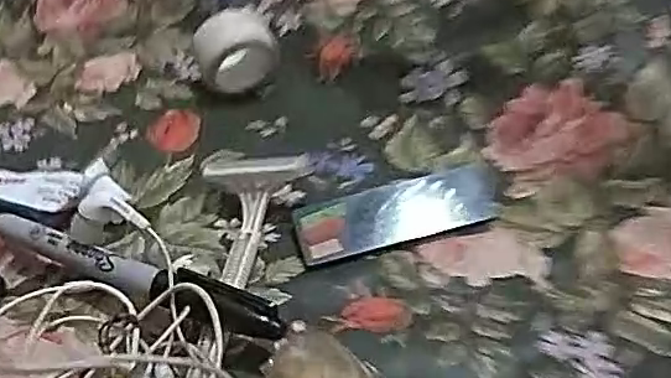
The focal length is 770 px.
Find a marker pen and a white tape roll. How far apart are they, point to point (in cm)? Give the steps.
Marker pen: pixel (124, 268), depth ≈ 26.0 cm
White tape roll: pixel (237, 48), depth ≈ 33.0 cm
Offset across the image ≈ 10.3 cm
Depth offset = 33.0 - 26.0 = 7.0 cm
Straight-line distance = sqrt(offset across the image^2 + depth offset^2) = sqrt(10.3^2 + 7.0^2) = 12.5 cm
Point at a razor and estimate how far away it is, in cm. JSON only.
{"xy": [254, 187], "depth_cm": 29.5}
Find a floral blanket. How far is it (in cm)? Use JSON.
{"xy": [530, 325], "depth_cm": 26.2}
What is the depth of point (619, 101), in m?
0.30
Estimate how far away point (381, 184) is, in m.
0.31
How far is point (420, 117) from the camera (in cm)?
33.8
